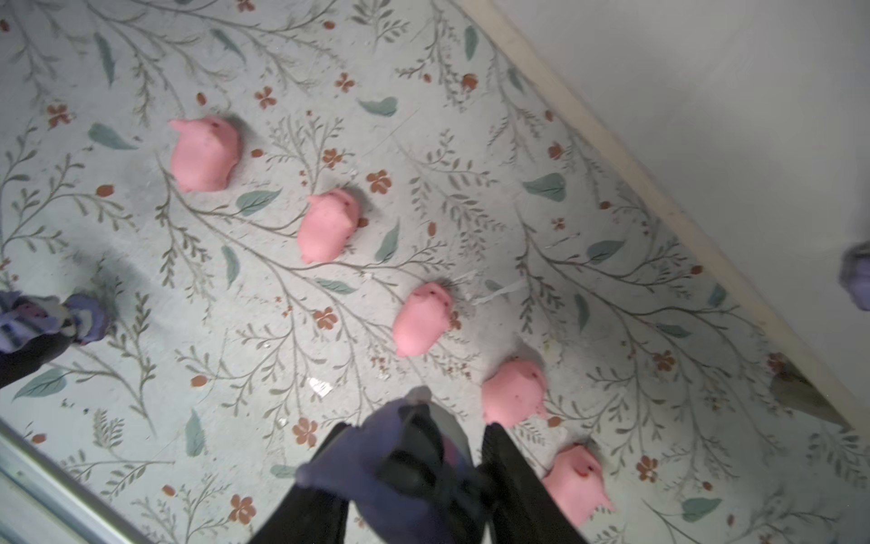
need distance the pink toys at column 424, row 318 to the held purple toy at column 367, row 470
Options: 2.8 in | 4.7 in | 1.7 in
4.7 in
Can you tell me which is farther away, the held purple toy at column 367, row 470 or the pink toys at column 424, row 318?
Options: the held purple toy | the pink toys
the pink toys
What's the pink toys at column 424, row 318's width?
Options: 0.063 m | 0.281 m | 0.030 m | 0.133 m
0.030 m
